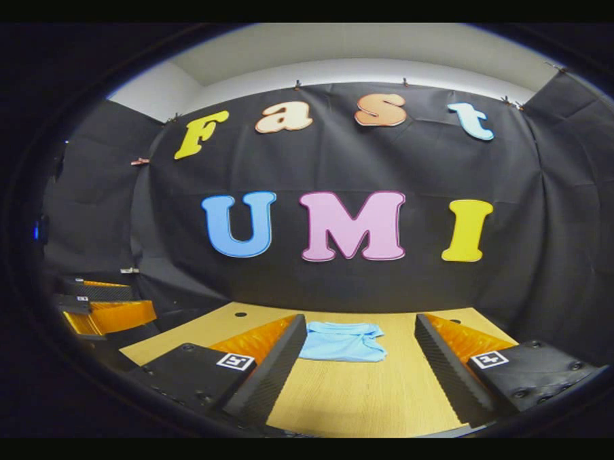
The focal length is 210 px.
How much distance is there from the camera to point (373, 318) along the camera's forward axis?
0.716 m

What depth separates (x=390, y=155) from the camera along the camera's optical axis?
0.607 meters

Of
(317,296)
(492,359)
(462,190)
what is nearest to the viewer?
(492,359)

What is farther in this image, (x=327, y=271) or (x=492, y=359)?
(x=327, y=271)

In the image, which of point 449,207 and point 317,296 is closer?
point 449,207

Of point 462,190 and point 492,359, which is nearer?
point 492,359

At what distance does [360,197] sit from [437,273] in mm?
442

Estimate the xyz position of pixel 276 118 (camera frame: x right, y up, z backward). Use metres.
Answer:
(-0.156, 0.503, -0.691)

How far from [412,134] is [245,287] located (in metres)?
0.973

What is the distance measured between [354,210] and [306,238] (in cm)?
20.6

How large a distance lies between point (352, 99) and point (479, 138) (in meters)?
0.516

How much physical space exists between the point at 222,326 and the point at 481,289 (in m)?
1.129

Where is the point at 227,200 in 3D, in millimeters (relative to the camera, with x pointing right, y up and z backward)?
(-341, 140, -795)

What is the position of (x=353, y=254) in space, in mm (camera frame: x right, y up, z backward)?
(164, -100, -714)

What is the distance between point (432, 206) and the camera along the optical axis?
1.968ft

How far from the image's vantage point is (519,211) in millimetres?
469

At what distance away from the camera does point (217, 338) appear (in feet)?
1.974

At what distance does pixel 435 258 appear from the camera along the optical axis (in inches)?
25.13

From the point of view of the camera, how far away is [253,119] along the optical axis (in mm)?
719

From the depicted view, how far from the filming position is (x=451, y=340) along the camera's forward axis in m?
0.076

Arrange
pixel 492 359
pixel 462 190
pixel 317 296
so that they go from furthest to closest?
pixel 317 296 > pixel 462 190 > pixel 492 359

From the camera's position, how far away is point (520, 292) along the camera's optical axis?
502 millimetres

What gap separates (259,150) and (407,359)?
95.2 centimetres
